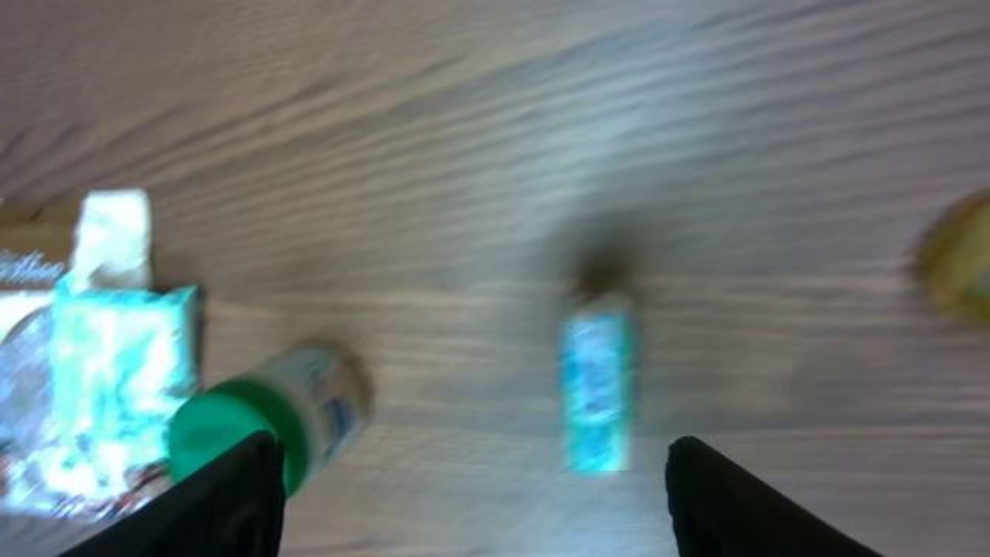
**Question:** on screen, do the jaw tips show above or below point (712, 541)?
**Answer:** In the image, the jaw tips are above point (712, 541).

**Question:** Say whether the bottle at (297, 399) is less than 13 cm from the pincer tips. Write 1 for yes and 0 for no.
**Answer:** 0

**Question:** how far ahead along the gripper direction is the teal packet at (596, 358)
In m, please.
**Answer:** Still 0.104 m.

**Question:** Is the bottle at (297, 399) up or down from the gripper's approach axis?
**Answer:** Go down.

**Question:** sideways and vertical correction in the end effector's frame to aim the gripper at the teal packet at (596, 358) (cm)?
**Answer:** You'd move 4.3 cm right and 4.6 cm down.

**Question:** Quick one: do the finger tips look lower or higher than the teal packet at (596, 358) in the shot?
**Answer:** The finger tips are lower in the shot.

